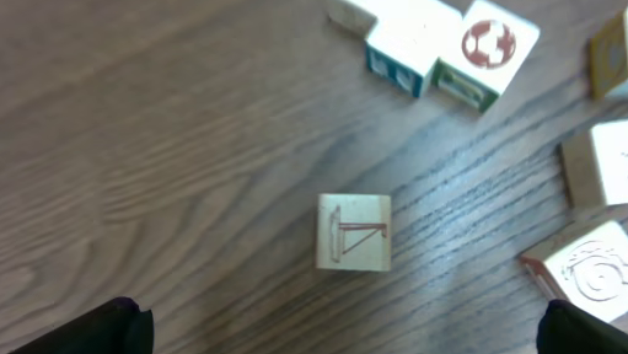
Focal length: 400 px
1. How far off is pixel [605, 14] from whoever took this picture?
around 17.9 centimetres
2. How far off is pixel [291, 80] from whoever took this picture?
around 20.3 centimetres
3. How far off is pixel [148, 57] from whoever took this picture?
around 22.1 centimetres
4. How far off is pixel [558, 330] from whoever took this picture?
around 8.4 centimetres
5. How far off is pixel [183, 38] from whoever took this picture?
around 21.8 centimetres
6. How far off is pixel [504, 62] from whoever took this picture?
around 15.6 centimetres
